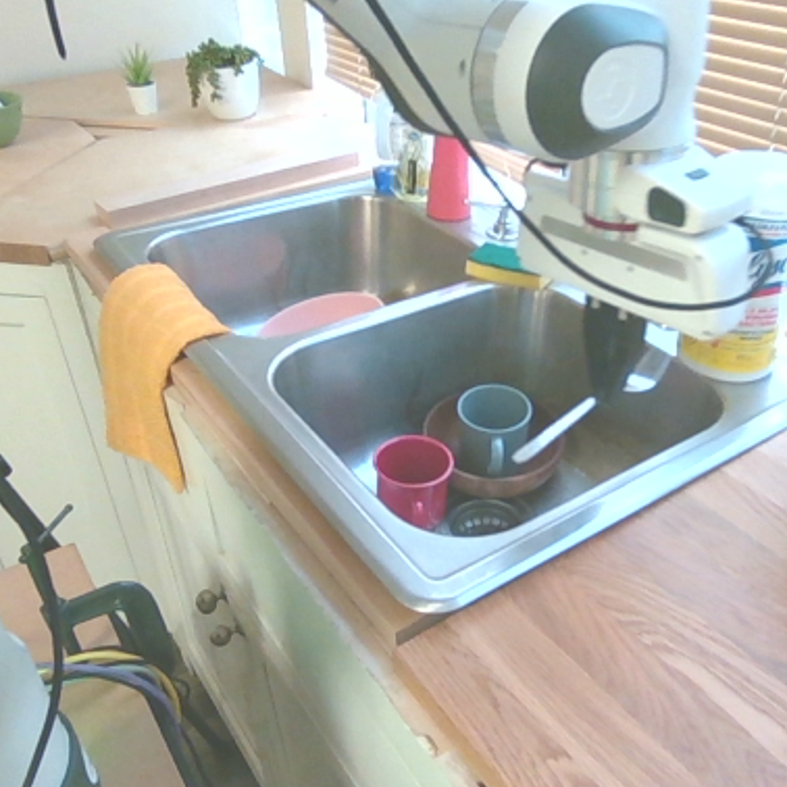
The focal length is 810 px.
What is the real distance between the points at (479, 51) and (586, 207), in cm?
14.4
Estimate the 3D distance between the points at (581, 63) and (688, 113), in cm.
12.6
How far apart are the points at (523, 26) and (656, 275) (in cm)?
20.3
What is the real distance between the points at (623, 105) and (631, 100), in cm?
0.7
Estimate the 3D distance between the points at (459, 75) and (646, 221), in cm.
15.8
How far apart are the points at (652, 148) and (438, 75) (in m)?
0.148
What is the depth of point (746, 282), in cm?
55.8
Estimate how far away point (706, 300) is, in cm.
54.9
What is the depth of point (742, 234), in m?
0.548
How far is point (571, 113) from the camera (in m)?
0.455
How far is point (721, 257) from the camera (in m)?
0.534
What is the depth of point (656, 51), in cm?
46.7
